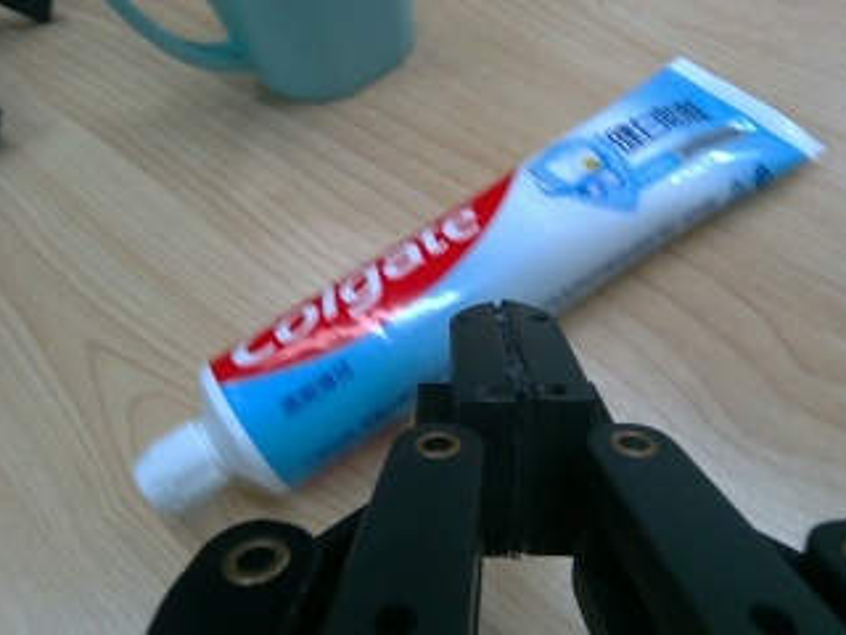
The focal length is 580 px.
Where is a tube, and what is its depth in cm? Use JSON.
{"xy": [471, 279], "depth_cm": 14.3}
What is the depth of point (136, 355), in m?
0.18
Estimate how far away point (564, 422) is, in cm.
7.6
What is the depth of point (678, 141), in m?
0.17
